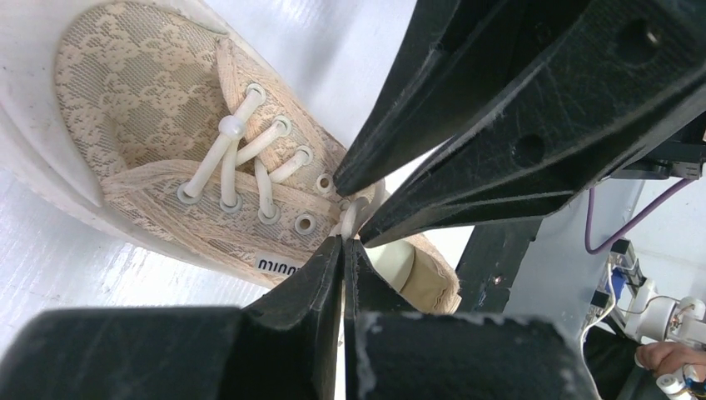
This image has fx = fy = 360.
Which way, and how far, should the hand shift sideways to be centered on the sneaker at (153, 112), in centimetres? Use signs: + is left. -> +7.3
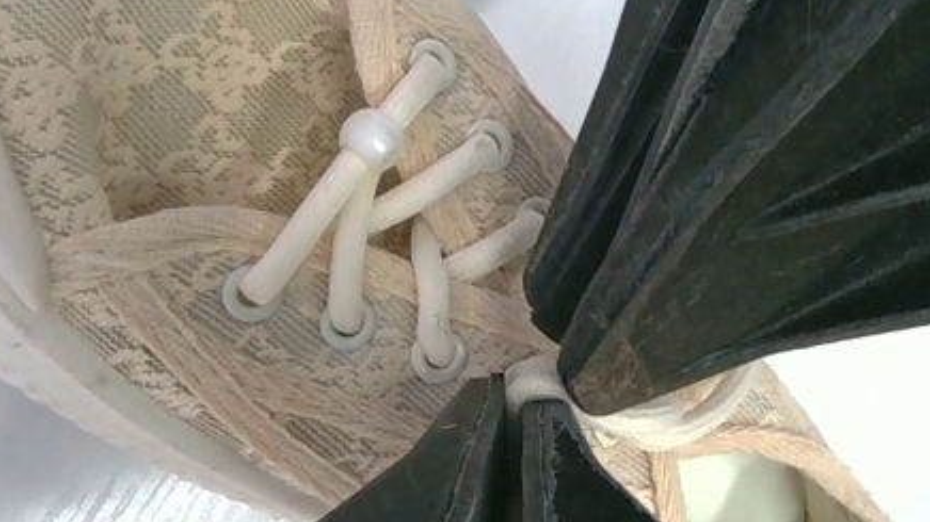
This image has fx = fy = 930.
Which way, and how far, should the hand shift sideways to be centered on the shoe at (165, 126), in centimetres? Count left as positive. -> +5.6
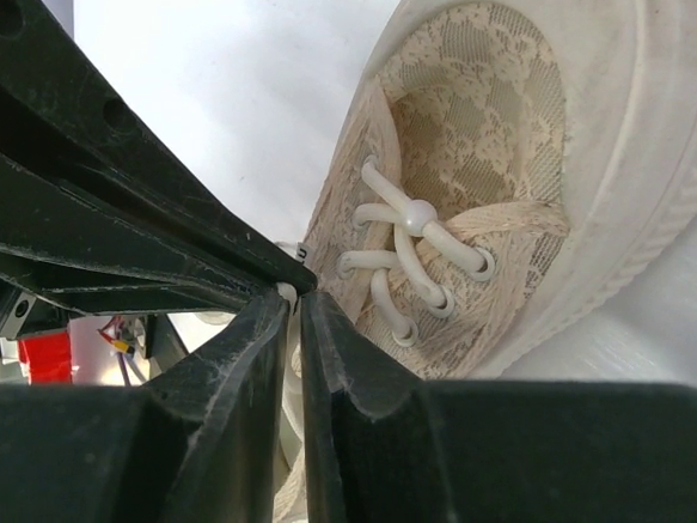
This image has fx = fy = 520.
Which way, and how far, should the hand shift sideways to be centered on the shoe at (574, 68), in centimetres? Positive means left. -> -5.7
